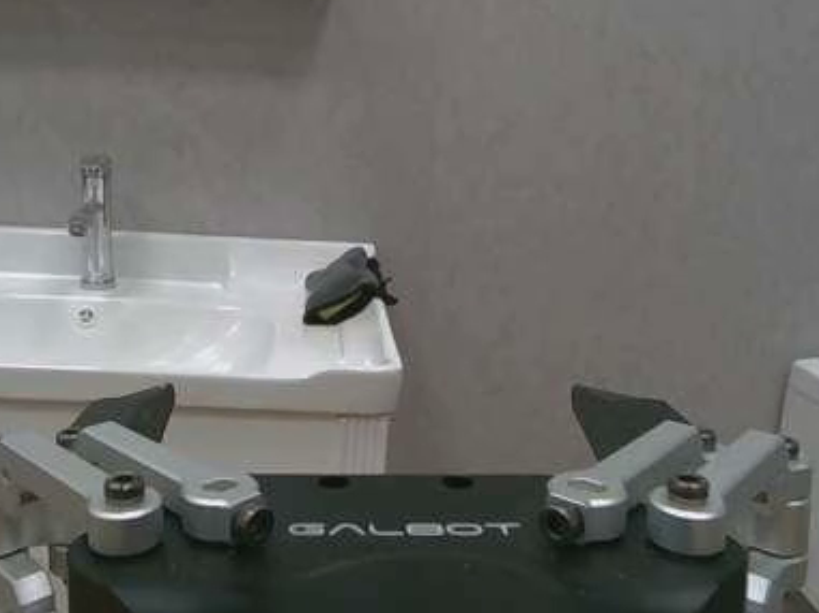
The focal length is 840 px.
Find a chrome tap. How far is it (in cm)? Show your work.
Pixel: (93, 222)
Opposite edges: (88, 155), (93, 289)
Size in pixels = √((93 − 88)² + (289 − 155)²) = 134 px
Physical size ≈ 19.0 cm
Distance from the camera = focal length × physical size / size in pixels = 840 × 19.0 / 134 = 119.1 cm
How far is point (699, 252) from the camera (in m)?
1.26
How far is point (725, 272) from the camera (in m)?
1.26
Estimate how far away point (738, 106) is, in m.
1.22
